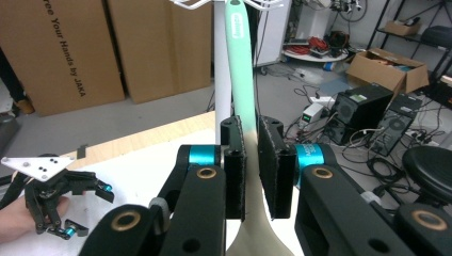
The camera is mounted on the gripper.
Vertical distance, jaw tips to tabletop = 14 in
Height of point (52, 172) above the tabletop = 5 in
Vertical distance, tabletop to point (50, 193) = 4 in
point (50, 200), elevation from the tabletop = 3 in
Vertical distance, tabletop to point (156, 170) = 0 in
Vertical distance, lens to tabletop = 16 in
